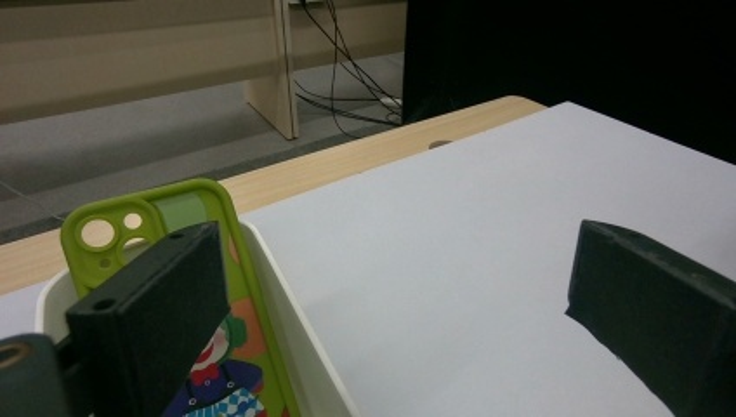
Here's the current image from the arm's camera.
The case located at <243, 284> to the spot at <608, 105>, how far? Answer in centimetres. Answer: 111 centimetres
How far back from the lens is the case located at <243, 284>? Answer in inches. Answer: 8 inches
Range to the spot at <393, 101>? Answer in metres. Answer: 2.07 metres
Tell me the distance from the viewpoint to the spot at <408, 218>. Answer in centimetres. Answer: 37 centimetres
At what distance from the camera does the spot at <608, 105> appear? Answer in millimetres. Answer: 995 millimetres
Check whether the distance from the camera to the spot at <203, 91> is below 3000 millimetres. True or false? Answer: True
